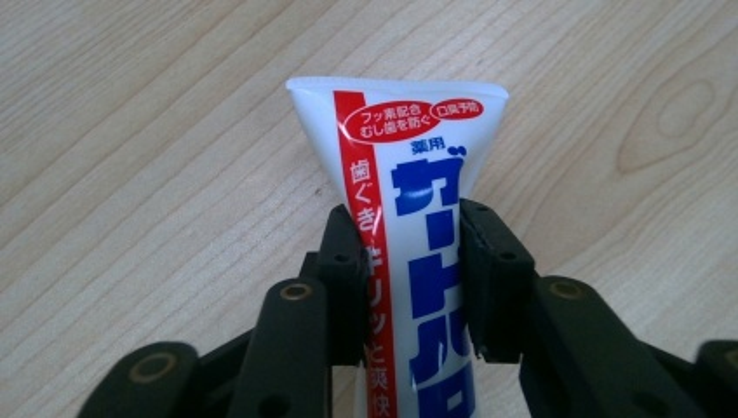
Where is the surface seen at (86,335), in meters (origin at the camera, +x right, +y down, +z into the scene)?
(-0.093, 0.041, 0.123)

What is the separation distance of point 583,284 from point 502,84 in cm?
8.2

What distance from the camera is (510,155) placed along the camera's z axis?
0.421 feet

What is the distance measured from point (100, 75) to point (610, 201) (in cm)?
17.9

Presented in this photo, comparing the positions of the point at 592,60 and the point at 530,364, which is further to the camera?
the point at 592,60

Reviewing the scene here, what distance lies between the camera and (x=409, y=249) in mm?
85

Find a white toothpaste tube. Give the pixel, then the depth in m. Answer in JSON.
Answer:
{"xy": [409, 216], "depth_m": 0.085}

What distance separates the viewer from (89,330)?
0.123 meters

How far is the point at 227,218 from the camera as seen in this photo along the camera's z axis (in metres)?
0.126

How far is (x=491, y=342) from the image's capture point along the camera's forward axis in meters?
0.078

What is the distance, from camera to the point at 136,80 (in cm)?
12.8

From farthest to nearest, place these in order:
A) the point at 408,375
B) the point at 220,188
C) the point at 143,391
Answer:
the point at 220,188, the point at 408,375, the point at 143,391

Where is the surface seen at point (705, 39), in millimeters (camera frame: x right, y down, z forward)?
(118, -59, 131)

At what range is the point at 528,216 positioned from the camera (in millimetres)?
127

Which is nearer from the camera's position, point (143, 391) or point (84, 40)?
point (143, 391)

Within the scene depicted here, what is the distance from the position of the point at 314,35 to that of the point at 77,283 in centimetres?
11.5

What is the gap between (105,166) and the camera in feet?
0.414

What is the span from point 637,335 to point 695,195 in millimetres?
52
